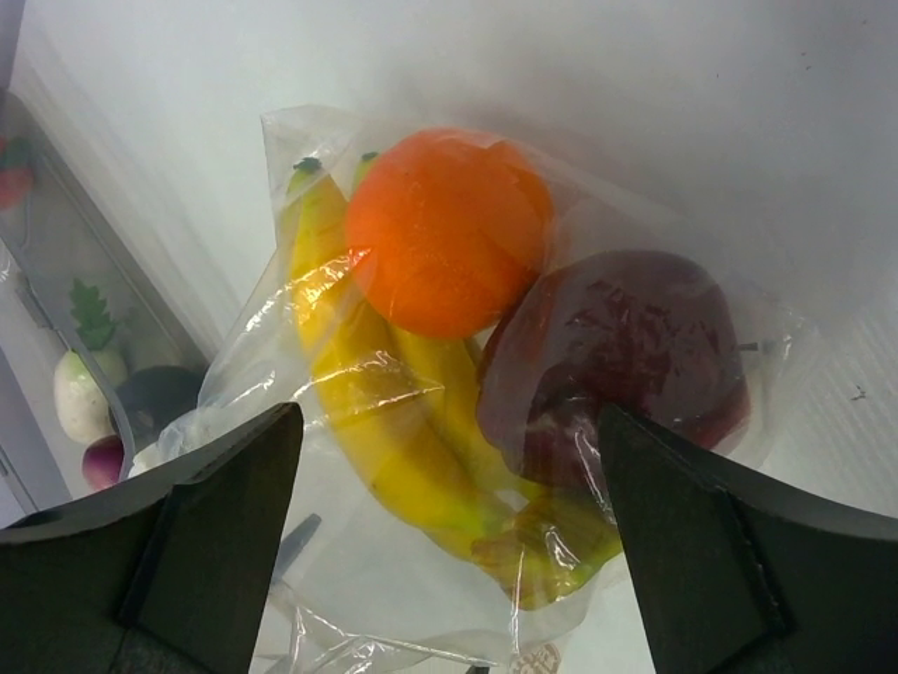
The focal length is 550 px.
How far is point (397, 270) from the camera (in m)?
0.18
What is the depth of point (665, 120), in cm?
19.3
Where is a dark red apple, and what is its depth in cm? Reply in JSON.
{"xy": [627, 329], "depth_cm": 15.5}
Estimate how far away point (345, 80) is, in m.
0.27
